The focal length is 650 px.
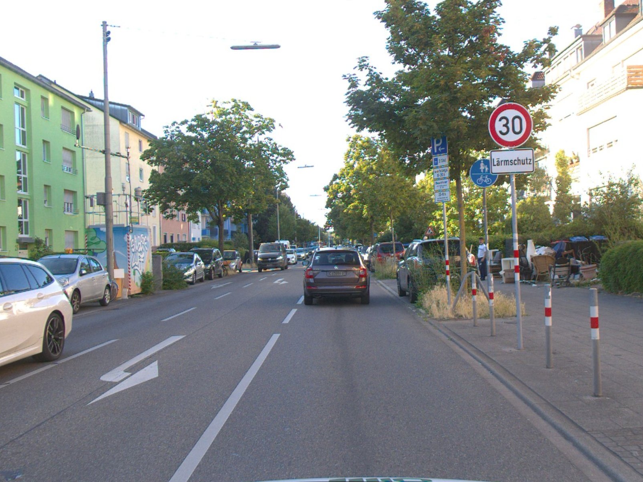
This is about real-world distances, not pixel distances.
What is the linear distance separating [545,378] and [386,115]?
8.52 meters

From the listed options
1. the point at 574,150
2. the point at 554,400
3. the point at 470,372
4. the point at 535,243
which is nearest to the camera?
the point at 554,400

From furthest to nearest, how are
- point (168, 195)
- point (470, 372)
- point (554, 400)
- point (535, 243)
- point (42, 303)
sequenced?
point (168, 195)
point (535, 243)
point (42, 303)
point (470, 372)
point (554, 400)

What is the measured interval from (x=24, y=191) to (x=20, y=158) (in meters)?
1.97

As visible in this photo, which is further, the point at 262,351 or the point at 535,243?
the point at 535,243

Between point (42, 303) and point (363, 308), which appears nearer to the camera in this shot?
point (42, 303)

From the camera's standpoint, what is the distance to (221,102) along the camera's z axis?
41767mm

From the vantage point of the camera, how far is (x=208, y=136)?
129 feet

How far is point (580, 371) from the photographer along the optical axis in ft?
23.2

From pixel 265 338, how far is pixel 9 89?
33596 millimetres

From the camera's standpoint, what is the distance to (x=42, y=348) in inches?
349

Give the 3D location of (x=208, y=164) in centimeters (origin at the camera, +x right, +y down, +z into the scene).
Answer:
(-660, -426, 3835)

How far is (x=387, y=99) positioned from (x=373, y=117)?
0.51 metres

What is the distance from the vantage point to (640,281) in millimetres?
14618

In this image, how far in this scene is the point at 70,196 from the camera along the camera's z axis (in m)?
47.0

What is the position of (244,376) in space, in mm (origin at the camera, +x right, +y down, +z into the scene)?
(-877, 1483, 7467)

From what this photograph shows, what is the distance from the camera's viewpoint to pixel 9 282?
8605 millimetres

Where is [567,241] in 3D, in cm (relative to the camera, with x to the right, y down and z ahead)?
(885, 2, 2307)

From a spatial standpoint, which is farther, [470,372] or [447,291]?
[447,291]

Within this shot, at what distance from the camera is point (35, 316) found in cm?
863

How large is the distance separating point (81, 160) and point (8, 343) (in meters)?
43.2

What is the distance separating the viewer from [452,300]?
14.1 meters

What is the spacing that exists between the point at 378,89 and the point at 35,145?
33201 mm
